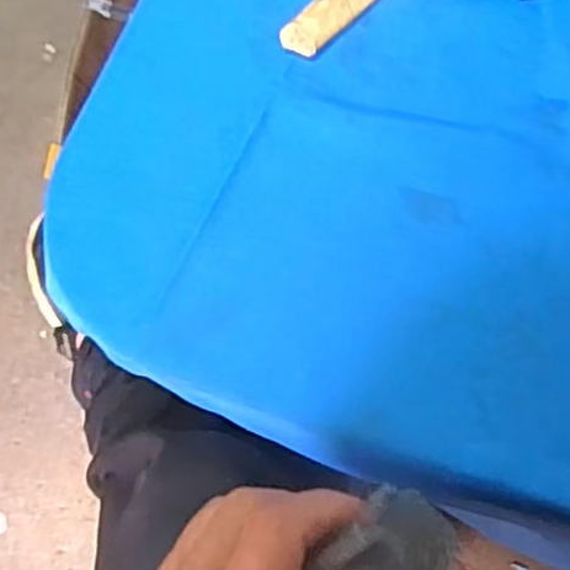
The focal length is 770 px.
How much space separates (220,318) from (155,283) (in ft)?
0.126

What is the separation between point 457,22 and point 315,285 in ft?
0.555

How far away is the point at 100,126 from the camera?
0.444 meters

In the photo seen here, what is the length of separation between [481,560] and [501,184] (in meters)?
0.651

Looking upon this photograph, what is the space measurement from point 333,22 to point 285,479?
253 millimetres

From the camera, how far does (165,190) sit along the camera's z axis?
1.401 feet

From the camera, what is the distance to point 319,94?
0.436 meters

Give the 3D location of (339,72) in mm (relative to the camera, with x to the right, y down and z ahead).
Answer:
(32, -115, 440)

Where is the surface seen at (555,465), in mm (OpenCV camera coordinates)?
(128, 86, 343)

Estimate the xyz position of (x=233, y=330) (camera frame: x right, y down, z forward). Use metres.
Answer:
(-0.024, 0.024, 0.399)

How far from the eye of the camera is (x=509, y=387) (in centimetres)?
36.1

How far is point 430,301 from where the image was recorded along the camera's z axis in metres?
0.384

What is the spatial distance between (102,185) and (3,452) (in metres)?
0.749

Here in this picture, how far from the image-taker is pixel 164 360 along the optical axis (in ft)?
1.310

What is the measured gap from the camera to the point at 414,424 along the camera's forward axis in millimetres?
364

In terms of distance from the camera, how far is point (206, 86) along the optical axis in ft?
1.459

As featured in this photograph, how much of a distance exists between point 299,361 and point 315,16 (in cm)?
19.5

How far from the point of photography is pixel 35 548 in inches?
41.06
